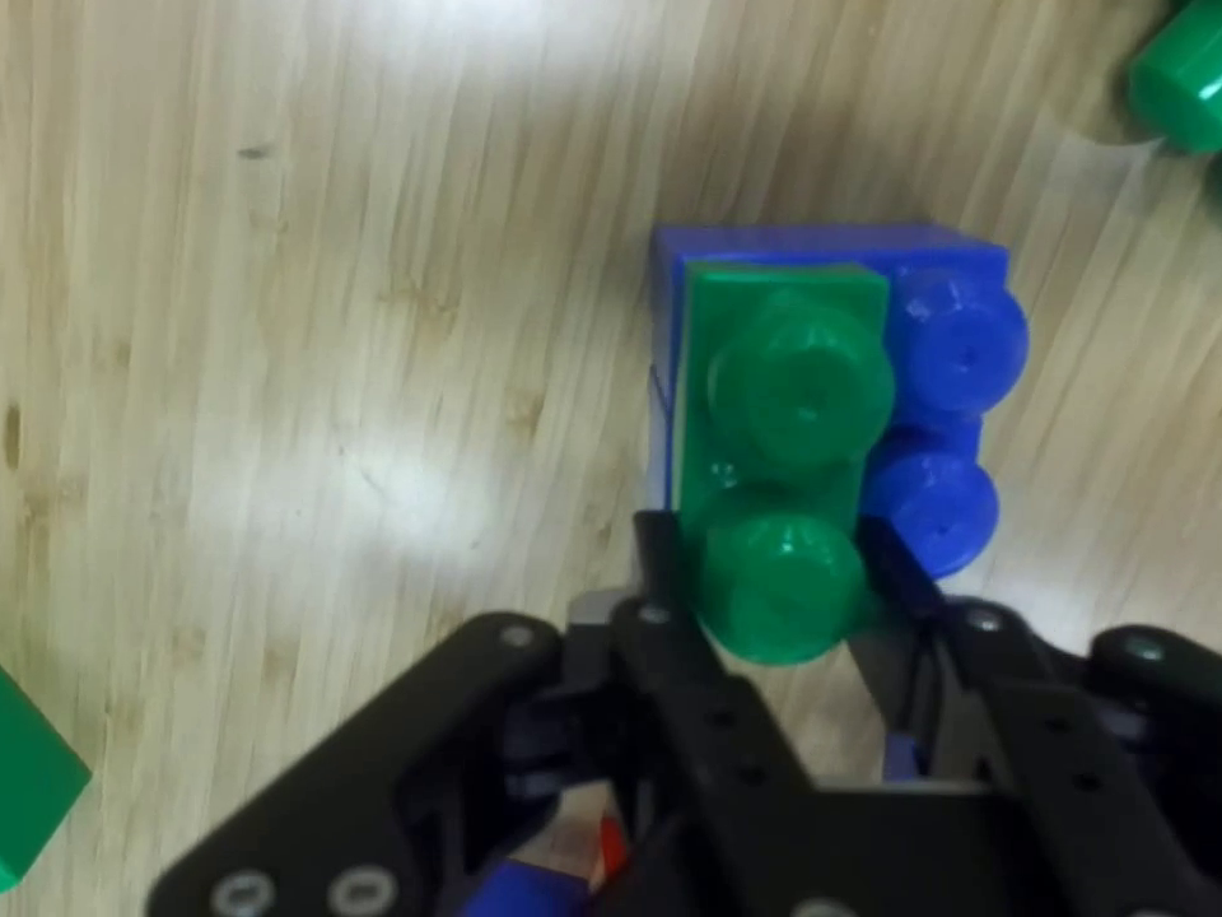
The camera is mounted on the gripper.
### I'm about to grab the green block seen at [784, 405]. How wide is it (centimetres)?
3.0

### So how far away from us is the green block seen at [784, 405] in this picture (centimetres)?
14.0

